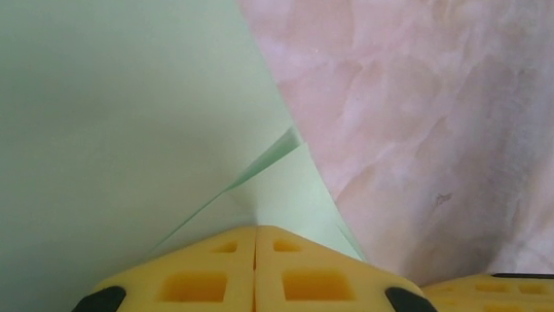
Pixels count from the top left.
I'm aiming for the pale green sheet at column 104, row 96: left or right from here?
Left.
